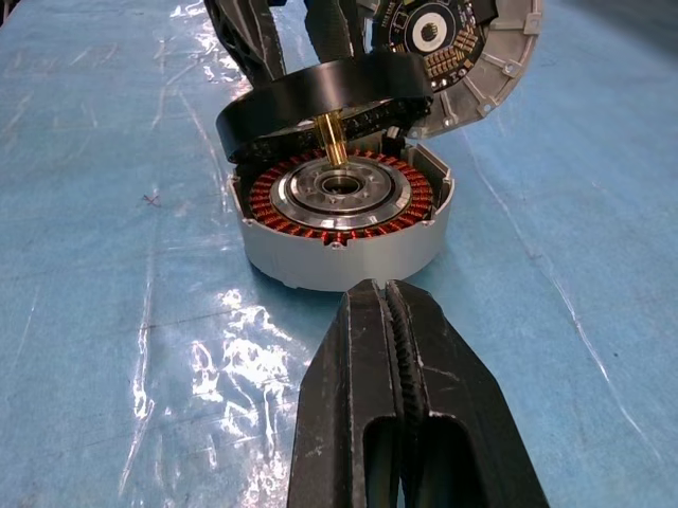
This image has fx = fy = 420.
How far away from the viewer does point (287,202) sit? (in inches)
6.3in.
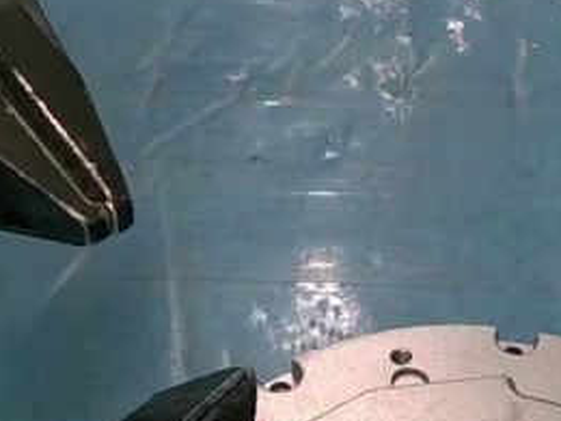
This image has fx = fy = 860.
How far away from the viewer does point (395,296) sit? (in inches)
7.2in.
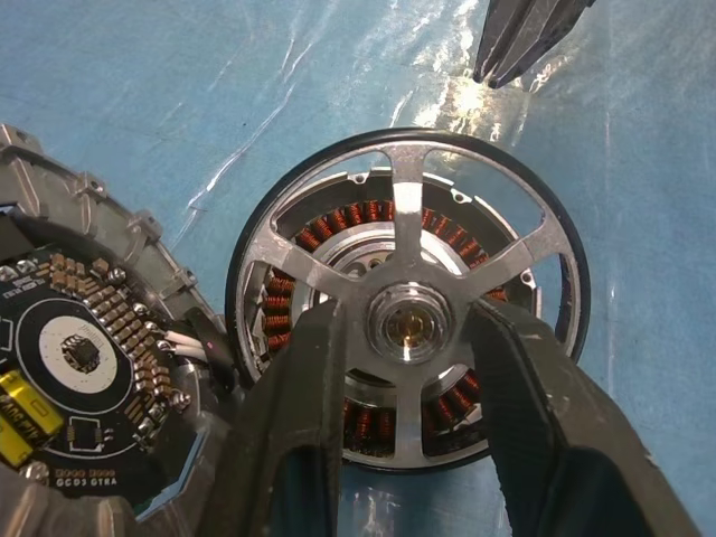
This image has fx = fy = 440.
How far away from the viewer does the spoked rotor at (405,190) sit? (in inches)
4.0in.
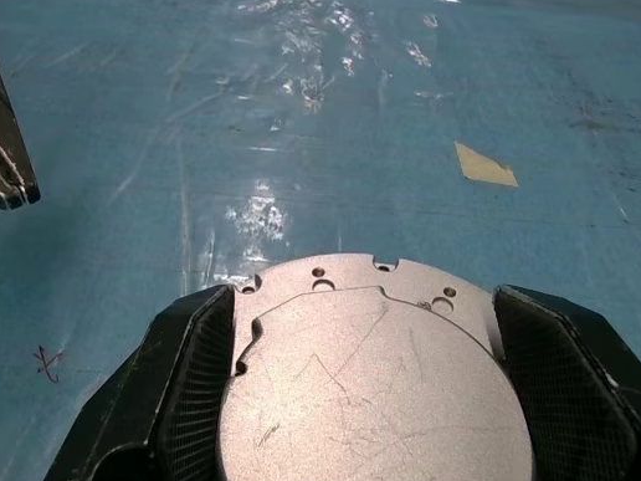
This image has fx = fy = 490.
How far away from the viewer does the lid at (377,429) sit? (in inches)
3.1in.
